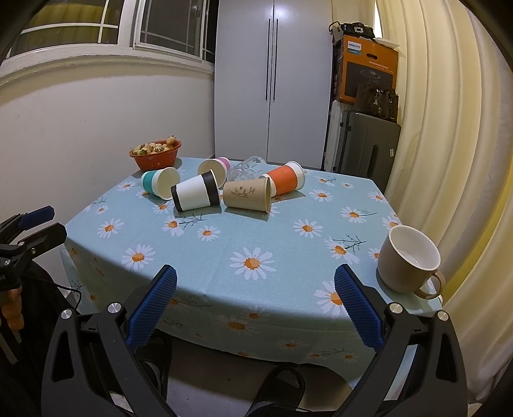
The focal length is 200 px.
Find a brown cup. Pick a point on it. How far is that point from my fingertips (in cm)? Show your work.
Where the fingertips would meet: pixel (255, 267), depth ≈ 12.9 cm
Brown cup: pixel (252, 194), depth ≈ 36.8 cm
Forward = object depth - fingertip depth = 36.8 - 12.9 = 23.9 cm
Right of the fingertips ≈ -0.5 cm
Down from the fingertips ≈ -7.1 cm
Total distance = sqrt(forward^2 + right^2 + down^2) = sqrt(23.9^2 + (-0.5)^2 + (-7.1)^2) = 24.9 cm
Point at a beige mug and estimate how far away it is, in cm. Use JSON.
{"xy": [405, 271], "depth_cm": 19.4}
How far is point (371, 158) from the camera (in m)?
1.08
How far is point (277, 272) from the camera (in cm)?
27.2
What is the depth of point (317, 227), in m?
0.36
